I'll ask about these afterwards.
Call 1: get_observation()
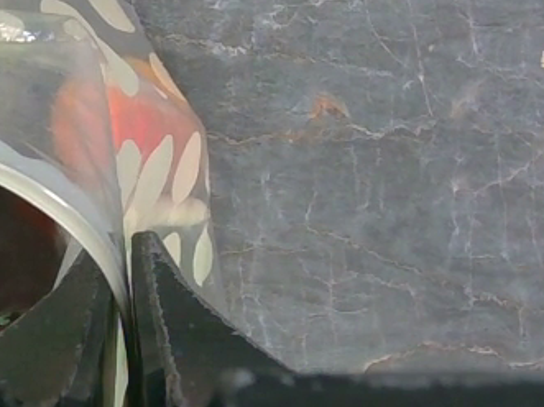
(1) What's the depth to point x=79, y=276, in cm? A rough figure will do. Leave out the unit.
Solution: 11
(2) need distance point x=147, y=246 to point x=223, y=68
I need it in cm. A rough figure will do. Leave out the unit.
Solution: 24
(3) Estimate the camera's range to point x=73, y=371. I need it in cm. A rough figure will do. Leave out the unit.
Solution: 8
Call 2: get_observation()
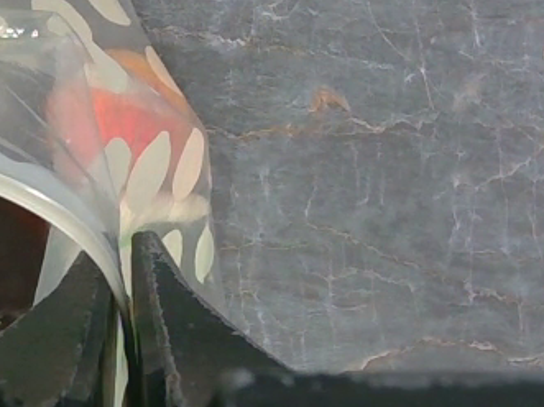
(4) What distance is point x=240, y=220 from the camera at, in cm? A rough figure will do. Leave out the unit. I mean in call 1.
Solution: 36
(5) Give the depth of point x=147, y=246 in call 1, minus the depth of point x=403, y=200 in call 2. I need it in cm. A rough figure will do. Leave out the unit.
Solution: -25
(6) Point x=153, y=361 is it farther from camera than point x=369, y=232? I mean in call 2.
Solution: No
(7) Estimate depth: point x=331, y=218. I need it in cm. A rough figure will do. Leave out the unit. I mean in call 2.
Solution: 37
